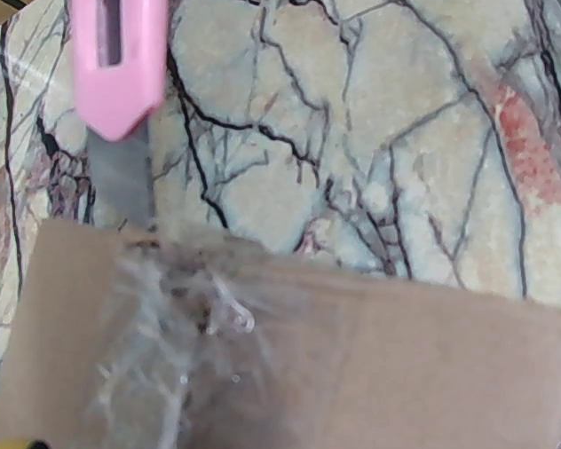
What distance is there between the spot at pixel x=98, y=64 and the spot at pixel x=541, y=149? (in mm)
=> 208 mm
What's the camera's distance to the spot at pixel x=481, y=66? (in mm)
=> 282 mm
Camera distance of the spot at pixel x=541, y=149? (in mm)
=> 257 mm
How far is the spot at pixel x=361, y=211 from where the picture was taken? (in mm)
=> 293 mm
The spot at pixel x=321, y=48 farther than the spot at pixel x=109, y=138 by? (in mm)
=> 197 mm
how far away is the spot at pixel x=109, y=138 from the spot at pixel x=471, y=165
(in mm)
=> 190 mm
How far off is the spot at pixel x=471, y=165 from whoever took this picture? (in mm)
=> 272 mm
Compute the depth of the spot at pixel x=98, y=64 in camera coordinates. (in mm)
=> 129 mm
